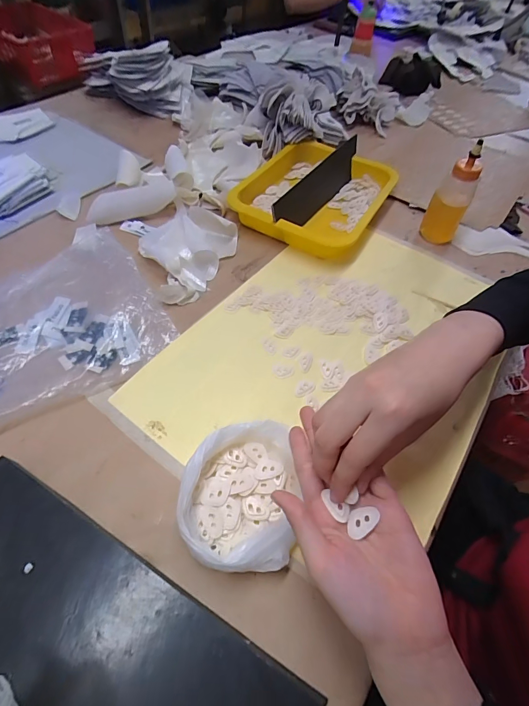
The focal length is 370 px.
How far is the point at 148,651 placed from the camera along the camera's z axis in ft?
0.786

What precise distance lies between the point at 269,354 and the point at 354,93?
0.633 m

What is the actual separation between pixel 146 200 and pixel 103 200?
0.187 ft

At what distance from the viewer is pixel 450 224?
528mm

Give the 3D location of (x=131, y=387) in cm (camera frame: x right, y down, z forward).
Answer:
(-13.7, 3.6, 37.4)

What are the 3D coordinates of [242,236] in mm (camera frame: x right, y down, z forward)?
(-31, -168, 528)

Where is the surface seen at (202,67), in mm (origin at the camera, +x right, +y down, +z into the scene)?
(-134, -621, 795)

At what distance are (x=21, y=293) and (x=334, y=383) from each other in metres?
0.375

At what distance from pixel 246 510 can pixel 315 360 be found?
0.177 m

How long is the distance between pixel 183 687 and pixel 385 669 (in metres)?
0.127

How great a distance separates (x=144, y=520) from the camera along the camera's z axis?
0.307 metres

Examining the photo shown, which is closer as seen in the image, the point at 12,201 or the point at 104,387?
the point at 104,387

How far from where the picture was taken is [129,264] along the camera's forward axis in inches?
17.12

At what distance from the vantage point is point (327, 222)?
1.801 ft

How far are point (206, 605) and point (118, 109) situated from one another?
85.5 cm

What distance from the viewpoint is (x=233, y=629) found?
0.265 m

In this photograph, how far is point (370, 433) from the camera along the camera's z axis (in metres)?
0.234

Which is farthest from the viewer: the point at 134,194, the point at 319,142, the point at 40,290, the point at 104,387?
the point at 319,142

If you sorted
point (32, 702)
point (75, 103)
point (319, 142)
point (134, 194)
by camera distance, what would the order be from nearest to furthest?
point (32, 702) < point (134, 194) < point (319, 142) < point (75, 103)

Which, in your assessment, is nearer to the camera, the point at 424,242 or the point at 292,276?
the point at 292,276

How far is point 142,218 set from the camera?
53.2 cm

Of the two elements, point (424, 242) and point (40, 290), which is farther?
point (424, 242)

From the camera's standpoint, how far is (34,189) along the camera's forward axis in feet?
1.767
